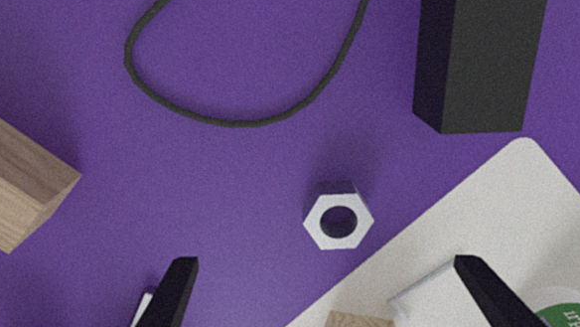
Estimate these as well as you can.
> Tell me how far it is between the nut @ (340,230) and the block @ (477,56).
roughly 4.3 inches
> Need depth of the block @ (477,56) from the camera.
roughly 5.8 inches
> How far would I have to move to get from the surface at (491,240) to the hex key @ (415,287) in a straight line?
roughly 2.0 inches
